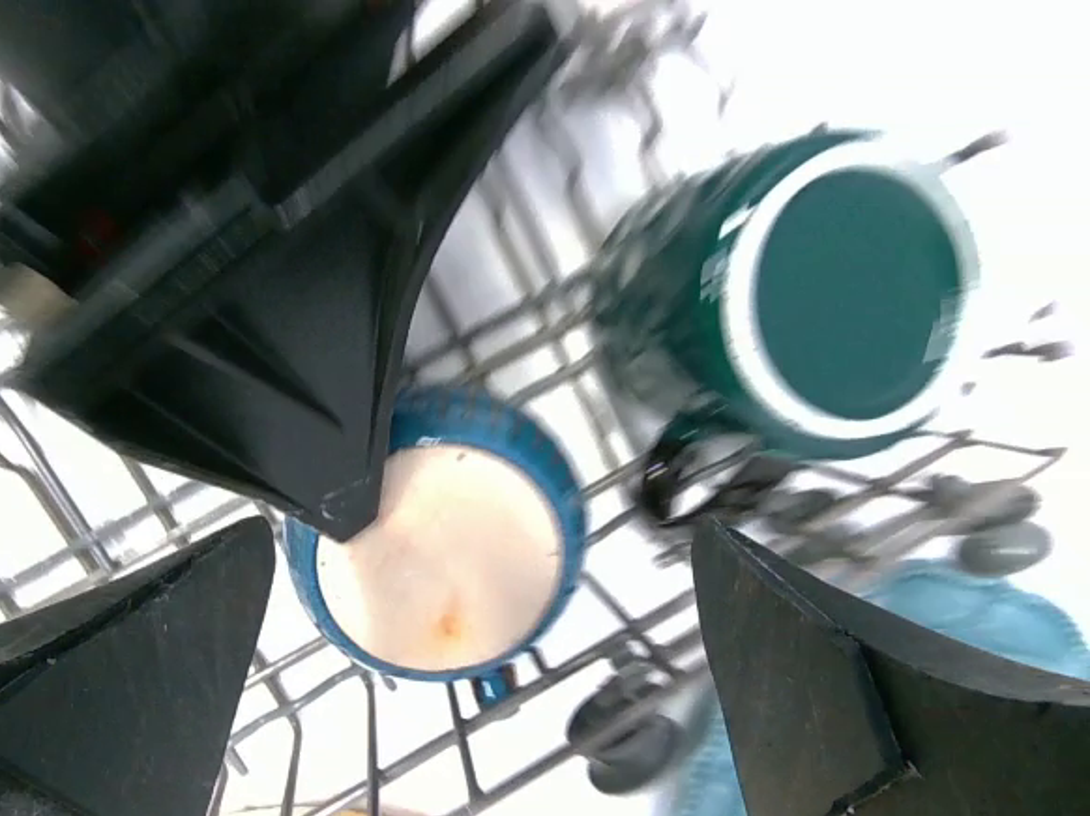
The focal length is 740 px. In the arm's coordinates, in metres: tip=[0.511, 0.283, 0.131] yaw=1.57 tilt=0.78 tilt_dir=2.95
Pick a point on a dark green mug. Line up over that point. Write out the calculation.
Dark green mug: at (783, 294)
Going straight down, the gripper lands at: (456, 500)
Offset right in the picture ≈ 0.075 m
Offset up in the picture ≈ 0.051 m
Picture right, in the arm's axes = (cos(yaw), sin(yaw)) = (cos(1.57), sin(1.57)) = (0.001, 1.000)
Picture up, in the arm's axes = (-sin(yaw), cos(yaw)) = (-1.000, 0.001)
Move = offset right × picture right + offset up × picture up = 0.075 × (0.001, 1.000) + 0.051 × (-1.000, 0.001) = (-0.051, 0.075) m
New position = tip + move = (0.511, 0.283) + (-0.051, 0.075) = (0.460, 0.358) m
Length of the move = √((-0.051)² + 0.075²) = 0.091 m
Lined up before moving (within 0.02 m)? 0.091 ≥ 0.02, so no
